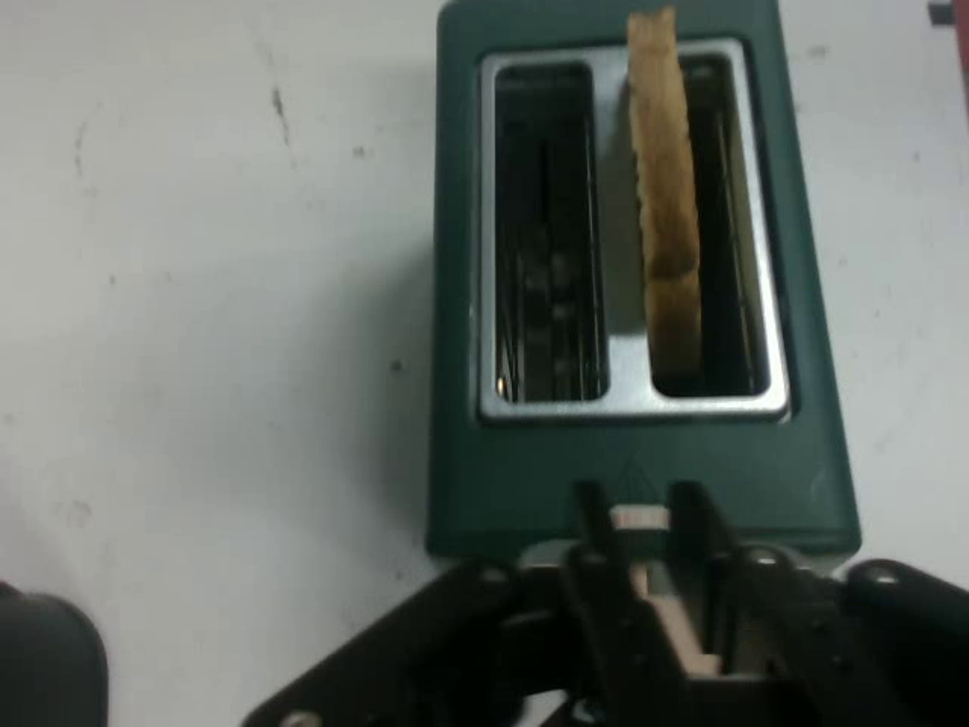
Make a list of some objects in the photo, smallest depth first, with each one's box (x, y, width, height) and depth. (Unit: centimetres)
1. bread slice: [627, 8, 76, 369]; 25.4 cm
2. green toaster: [427, 0, 433, 557]; 36.4 cm

